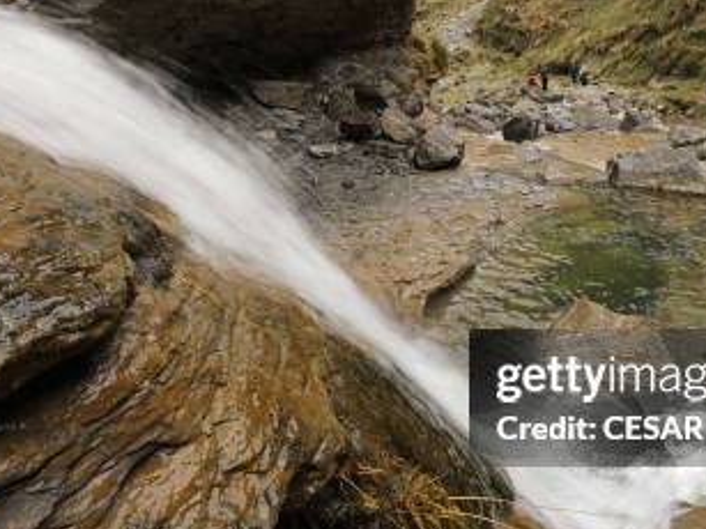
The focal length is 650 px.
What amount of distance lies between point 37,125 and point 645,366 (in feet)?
16.1

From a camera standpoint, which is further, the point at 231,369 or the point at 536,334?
the point at 536,334

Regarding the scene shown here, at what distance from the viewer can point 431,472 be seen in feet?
9.32

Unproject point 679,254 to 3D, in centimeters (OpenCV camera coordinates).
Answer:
(402, -14, 808)

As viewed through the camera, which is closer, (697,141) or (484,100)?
(697,141)

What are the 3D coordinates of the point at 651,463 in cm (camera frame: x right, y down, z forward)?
(208, 138, 462)

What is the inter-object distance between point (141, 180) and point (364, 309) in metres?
2.11

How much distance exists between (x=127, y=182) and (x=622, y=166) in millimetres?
9195

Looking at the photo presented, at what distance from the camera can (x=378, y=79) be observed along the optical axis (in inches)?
544

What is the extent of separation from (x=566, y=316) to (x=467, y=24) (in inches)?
1334

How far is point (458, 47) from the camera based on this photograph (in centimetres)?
3500

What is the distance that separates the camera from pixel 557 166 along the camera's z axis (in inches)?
482

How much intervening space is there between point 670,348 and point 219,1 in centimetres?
773

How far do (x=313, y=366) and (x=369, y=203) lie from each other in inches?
249

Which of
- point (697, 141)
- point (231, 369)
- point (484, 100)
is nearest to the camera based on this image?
point (231, 369)

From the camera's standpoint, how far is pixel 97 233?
276 centimetres

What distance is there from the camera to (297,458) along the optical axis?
236cm

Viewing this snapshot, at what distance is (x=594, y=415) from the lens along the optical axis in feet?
16.1

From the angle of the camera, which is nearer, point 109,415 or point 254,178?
point 109,415

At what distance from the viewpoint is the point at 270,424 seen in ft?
7.96

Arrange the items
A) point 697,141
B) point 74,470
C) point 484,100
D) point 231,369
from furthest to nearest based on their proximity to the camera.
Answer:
1. point 484,100
2. point 697,141
3. point 231,369
4. point 74,470

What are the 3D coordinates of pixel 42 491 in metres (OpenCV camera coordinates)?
(-0.93, 0.67, 1.95)

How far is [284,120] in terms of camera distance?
37.5ft
